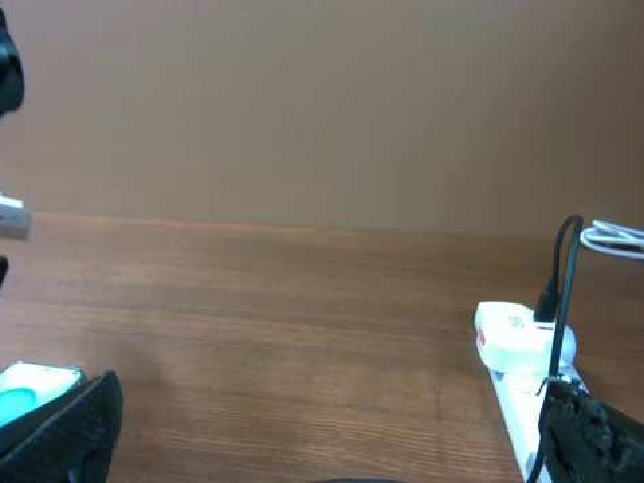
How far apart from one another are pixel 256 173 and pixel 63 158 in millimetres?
286

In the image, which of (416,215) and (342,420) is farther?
(416,215)

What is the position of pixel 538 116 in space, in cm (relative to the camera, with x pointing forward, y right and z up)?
(55.1, 28.0, 16.2)

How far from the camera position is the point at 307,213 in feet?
2.109

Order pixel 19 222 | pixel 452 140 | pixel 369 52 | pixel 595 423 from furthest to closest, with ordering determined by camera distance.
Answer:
1. pixel 452 140
2. pixel 369 52
3. pixel 19 222
4. pixel 595 423

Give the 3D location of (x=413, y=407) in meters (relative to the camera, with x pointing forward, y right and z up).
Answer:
(0.337, 0.072, -0.129)

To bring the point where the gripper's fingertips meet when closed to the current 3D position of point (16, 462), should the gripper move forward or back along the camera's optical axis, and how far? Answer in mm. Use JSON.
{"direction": "back", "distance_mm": 29}

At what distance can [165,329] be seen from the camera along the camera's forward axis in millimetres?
421

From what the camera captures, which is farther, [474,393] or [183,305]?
[183,305]

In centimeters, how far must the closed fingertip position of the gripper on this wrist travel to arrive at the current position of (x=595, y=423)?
5.0

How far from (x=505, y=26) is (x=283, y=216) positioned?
37.8cm

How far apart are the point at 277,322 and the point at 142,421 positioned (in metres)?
0.153

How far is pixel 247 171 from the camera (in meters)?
0.621

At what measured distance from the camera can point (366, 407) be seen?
1.104 ft

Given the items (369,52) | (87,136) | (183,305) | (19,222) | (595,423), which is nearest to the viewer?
(595,423)

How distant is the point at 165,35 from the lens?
55.1 cm

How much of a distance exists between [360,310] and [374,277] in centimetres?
7.5

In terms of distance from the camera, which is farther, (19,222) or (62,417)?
(19,222)

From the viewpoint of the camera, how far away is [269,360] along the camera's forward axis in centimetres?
38.3

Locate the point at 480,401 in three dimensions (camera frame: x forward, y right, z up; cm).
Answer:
(34.2, 12.7, -12.8)

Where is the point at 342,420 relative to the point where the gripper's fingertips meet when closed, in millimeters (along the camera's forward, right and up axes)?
(229, 14, -99)

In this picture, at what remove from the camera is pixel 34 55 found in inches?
22.76

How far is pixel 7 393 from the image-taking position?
332mm

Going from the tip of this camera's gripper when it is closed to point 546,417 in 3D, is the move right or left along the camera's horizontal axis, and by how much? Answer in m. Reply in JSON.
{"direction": "right", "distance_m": 0.046}

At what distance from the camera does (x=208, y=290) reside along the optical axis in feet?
1.592

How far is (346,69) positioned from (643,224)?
18.54 inches

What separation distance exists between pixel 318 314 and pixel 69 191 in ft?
1.509
